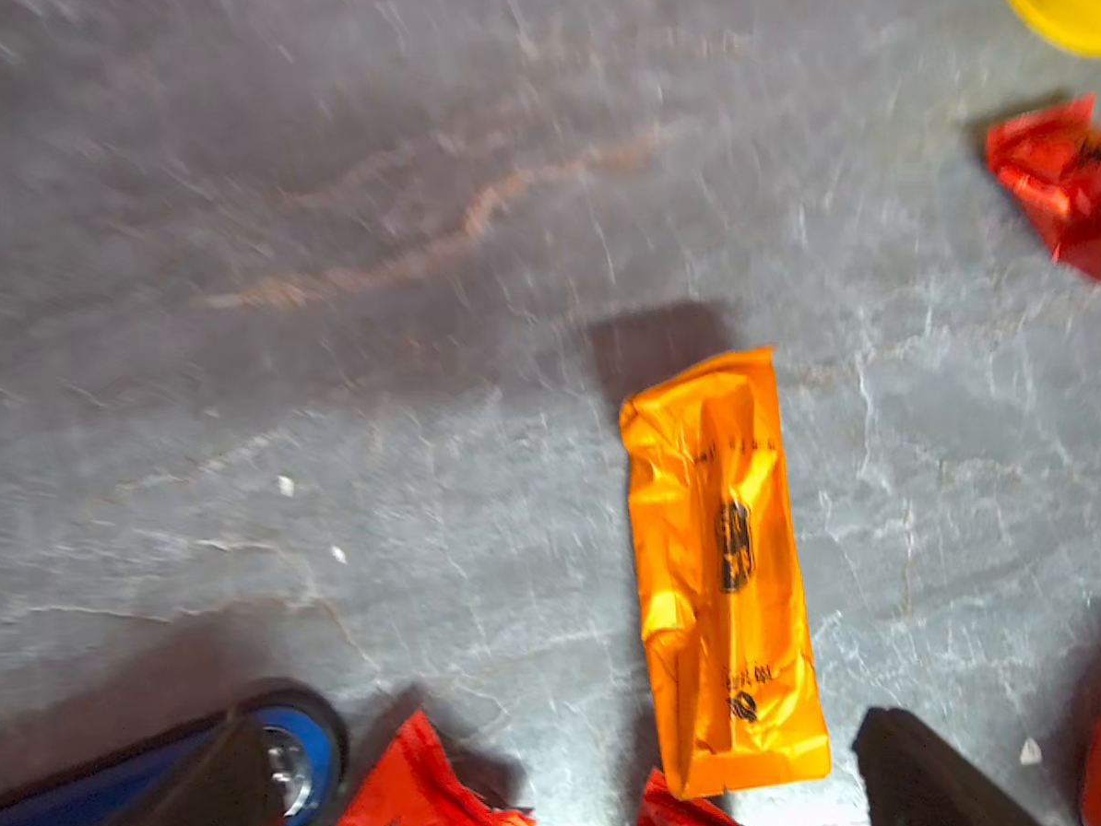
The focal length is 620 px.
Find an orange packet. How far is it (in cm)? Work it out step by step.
Pixel: (723, 595)
Opposite edges: (638, 586), (797, 562)
Span in pixels = sqrt((797 - 638)^2 + (586 - 562)^2) = 161 px
Physical span ≈ 5.3 cm
Depth = focal length * physical span / span in pixels = 620 * 5.3 / 161 = 20.4 cm
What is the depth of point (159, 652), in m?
0.208
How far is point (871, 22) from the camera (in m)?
0.257
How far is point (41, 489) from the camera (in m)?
0.210
